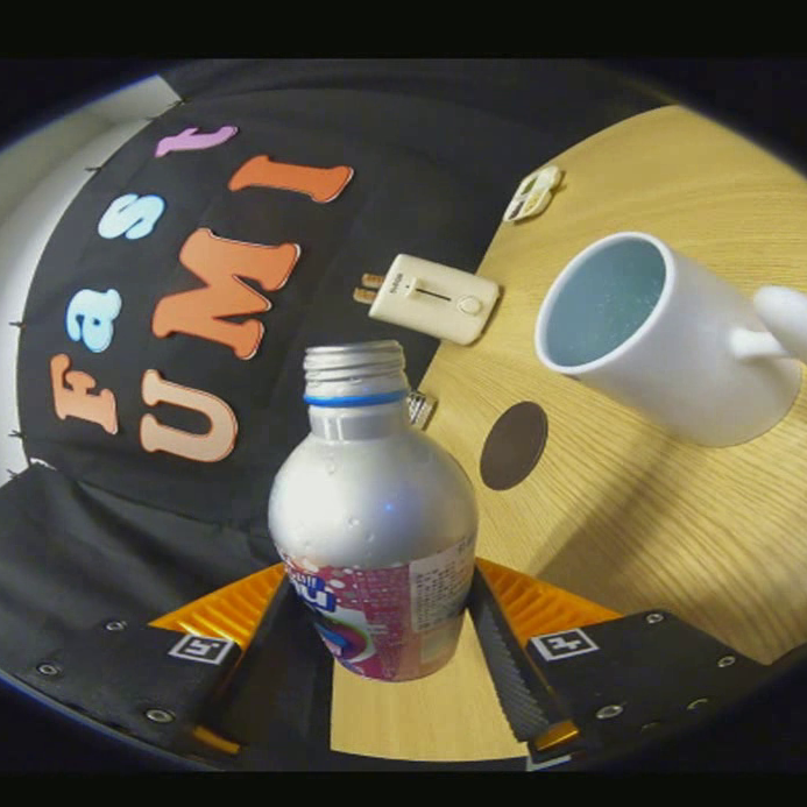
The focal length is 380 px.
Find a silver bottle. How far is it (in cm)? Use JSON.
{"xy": [369, 498], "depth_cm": 9.8}
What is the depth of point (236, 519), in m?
1.289
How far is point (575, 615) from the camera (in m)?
0.090
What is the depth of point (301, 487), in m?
0.104
